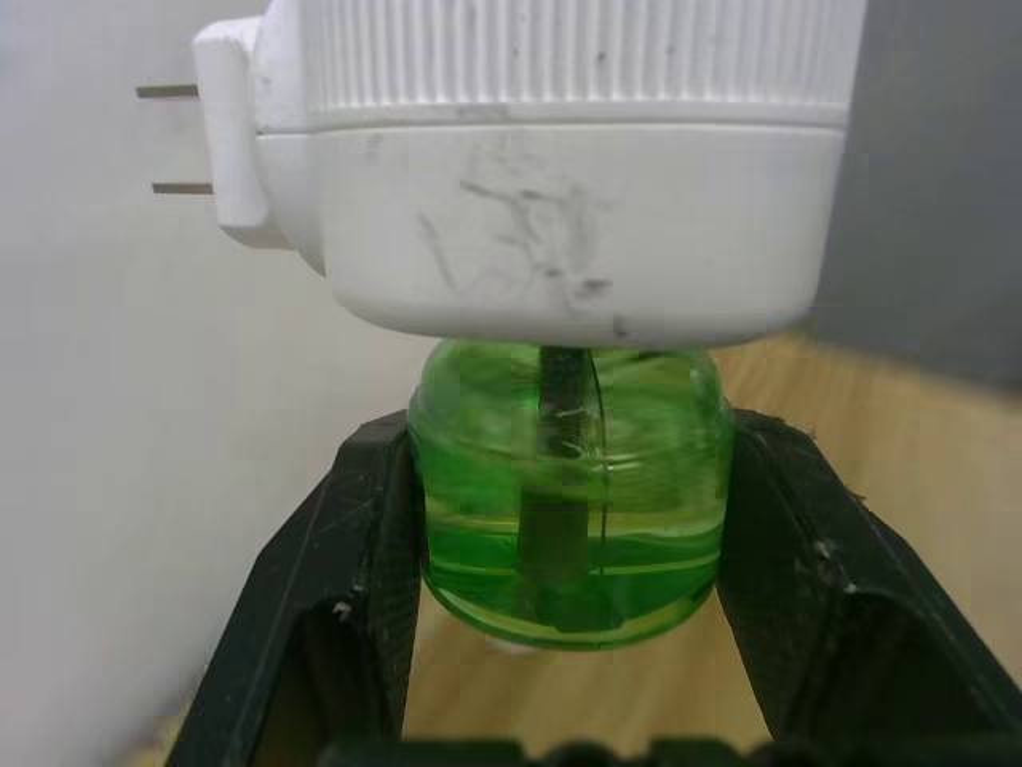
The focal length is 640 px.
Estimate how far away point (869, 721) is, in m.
0.061
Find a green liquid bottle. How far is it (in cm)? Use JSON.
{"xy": [577, 464], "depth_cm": 7.1}
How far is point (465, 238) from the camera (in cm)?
5.5
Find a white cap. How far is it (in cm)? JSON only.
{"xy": [545, 171], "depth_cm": 5.2}
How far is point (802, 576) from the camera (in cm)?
6.4
